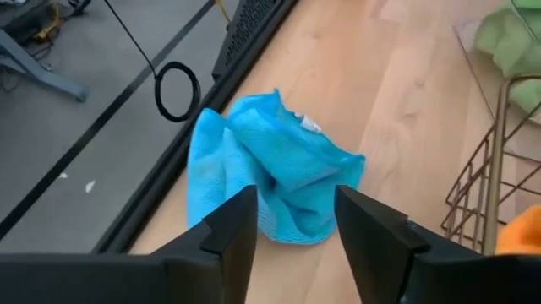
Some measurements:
Q1. How far away does point x=185, y=149 sit from the point where this was shot in feet? Round it.
A1. 1 foot

Q2. Report the depth value at point x=91, y=12. I need it in feet. Round it.
A2. 7 feet

Q3. Point x=55, y=203 and point x=143, y=28: which one is nearer to the camera?
A3. Point x=55, y=203

Q4. Do you think point x=290, y=130 or point x=46, y=100 is closer to the camera?
A4. Point x=290, y=130

